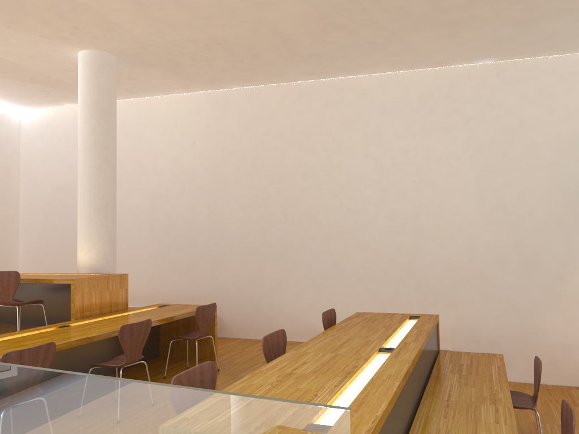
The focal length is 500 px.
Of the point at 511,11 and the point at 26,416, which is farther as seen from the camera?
the point at 511,11

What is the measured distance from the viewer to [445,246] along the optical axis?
5.93m

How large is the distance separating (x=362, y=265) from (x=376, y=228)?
0.51 meters

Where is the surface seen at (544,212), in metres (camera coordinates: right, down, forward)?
(2.84, -0.05, 5.57)

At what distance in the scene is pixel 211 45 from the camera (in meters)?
5.63

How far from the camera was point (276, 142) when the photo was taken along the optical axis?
6.77 metres

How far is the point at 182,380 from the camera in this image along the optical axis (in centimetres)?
227

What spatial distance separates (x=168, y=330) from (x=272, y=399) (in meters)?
4.37

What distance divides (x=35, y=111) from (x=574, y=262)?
8205 millimetres

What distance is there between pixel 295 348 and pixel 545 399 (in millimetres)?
3212

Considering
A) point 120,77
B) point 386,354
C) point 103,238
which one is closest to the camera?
point 386,354

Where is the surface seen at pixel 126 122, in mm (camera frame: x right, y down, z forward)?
(-2486, -1440, 7668)

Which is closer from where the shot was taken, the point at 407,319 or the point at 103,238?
the point at 407,319

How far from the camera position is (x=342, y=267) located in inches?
251

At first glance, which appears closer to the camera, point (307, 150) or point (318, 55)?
point (318, 55)

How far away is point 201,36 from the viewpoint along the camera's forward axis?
541cm

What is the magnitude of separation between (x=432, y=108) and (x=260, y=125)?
7.47ft

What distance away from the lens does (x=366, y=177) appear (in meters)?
6.30

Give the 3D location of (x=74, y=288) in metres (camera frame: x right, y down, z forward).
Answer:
(-2.00, 0.67, 4.67)

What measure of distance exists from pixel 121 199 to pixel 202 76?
2.37m

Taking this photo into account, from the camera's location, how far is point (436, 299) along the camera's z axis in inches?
234

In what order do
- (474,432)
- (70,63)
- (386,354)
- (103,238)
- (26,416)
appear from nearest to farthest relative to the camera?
(26,416) → (474,432) → (386,354) → (103,238) → (70,63)

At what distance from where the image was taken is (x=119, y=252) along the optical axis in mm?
7611
